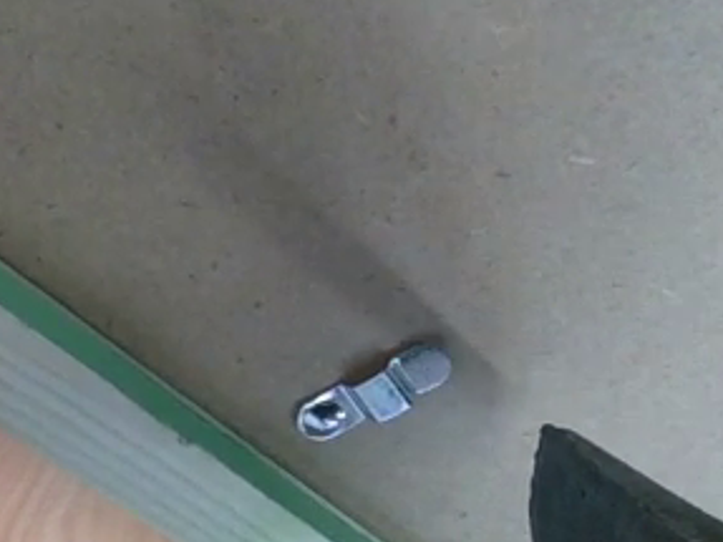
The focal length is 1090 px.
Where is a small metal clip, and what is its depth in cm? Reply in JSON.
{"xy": [376, 397], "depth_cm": 16.1}
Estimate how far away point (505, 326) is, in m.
0.160
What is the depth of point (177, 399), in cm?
15.6
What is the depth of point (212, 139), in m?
0.138
